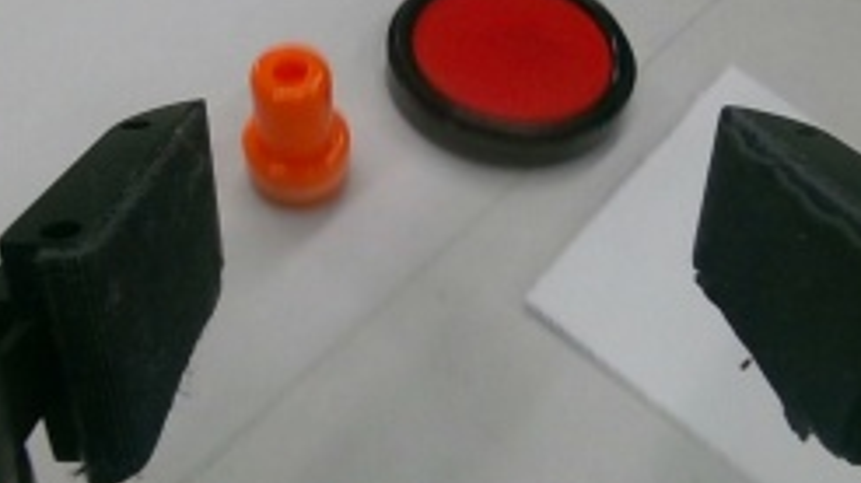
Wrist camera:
Q1. The orange knob vs the round red imprint: which one is larger in actual size?
1: the orange knob 2: the round red imprint
A1. 2

Q2. The round red imprint stays put; if you carried the orange knob there, would you move it right or left across the image?
1: left 2: right
A2. 2

Q3. Relative to the orange knob, is the round red imprint up or down in the image?
1: up 2: down
A3. 1

